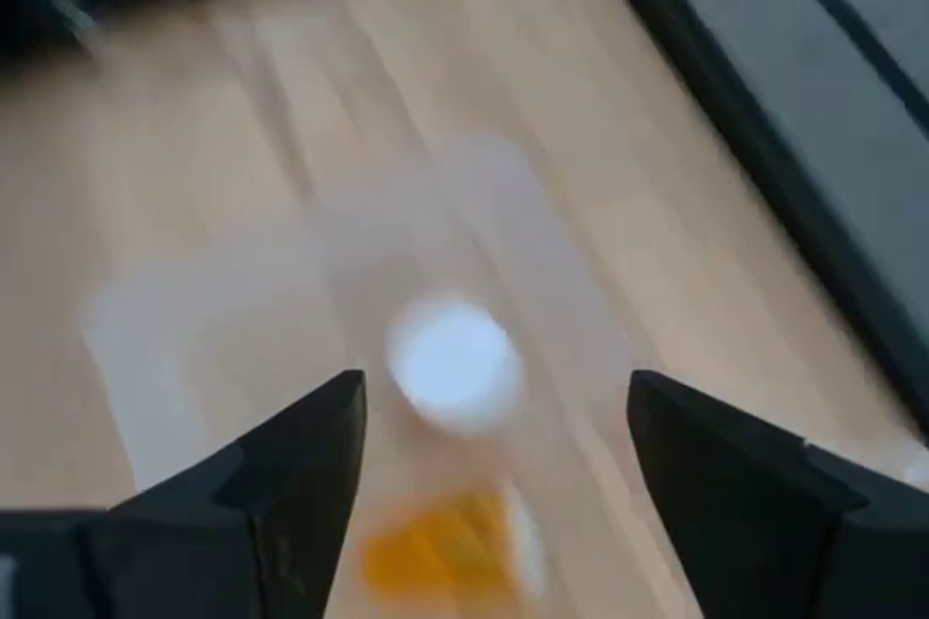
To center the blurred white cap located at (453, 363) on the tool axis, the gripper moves 0.004 m left and 0.035 m down.
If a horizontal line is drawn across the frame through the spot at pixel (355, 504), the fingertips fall above it.
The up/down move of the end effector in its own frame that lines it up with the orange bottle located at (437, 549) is 0.123 m down.
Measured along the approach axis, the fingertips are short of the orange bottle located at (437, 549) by 0.089 m.
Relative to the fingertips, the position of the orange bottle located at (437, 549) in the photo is lower.
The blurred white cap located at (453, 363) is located 0.095 m from the end effector's fingertips.
